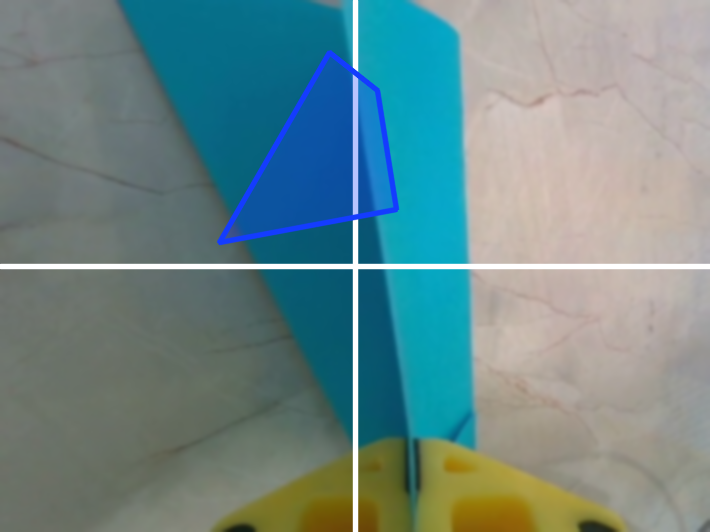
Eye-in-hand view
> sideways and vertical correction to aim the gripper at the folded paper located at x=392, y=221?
5 mm to the left, then 30 mm up.
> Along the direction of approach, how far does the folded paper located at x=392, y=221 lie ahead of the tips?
Around 48 mm.
